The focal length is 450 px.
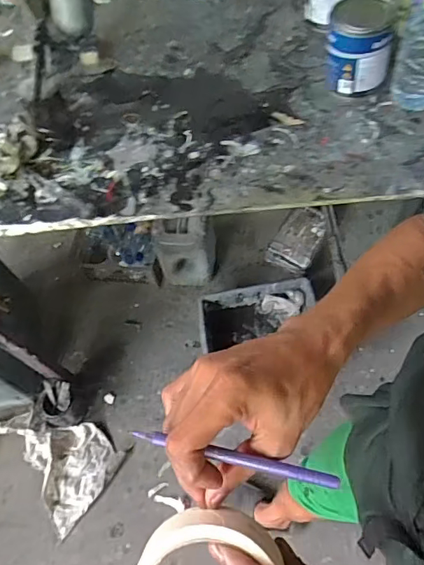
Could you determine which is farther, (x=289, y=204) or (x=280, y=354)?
(x=289, y=204)

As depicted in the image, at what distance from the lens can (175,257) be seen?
1526 millimetres

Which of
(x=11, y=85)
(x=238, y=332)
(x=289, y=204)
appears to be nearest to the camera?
(x=289, y=204)

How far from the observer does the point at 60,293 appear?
66.52 inches

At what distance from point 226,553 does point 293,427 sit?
0.257ft

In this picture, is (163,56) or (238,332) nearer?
(163,56)

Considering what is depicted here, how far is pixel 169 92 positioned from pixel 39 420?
111.9 cm

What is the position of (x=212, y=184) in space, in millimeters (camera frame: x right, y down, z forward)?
(2, -160, 730)

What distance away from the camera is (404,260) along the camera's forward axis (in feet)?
1.284

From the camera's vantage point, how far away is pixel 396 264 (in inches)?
15.32

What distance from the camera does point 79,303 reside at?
1.708 m

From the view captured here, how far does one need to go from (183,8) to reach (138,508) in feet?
4.424

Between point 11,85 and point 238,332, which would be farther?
point 238,332

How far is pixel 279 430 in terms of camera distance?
273 mm

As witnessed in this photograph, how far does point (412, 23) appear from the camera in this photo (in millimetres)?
685

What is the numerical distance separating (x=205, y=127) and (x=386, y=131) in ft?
1.041

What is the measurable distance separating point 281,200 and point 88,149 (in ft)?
1.193

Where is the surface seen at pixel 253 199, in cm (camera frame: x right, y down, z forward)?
(6.5, -13.0, 69.7)

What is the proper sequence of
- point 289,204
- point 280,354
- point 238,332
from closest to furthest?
1. point 280,354
2. point 289,204
3. point 238,332

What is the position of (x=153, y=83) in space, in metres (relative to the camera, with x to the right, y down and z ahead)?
(-0.118, -0.401, 0.891)

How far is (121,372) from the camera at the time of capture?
1602mm

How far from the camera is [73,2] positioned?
83.9 cm

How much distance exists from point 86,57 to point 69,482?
1.186m
